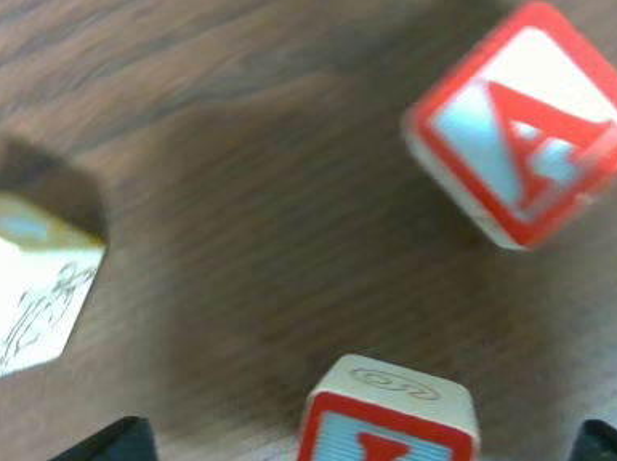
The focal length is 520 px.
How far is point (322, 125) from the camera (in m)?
0.118
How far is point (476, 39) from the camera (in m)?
0.113
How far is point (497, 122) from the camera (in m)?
0.084
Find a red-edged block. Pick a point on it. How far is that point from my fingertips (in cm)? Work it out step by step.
Where the fingertips would meet: pixel (353, 446), depth ≈ 9.5 cm
Red-edged block: pixel (534, 127), depth ≈ 8.3 cm
Forward = object depth - fingertip depth = 8.3 - 9.5 = -1.2 cm
Right of the fingertips ≈ 2.9 cm
Down from the fingertips ≈ -5.6 cm
Straight-line distance = sqrt(forward^2 + right^2 + down^2) = sqrt((-1.2)^2 + 2.9^2 + (-5.6)^2) = 6.4 cm
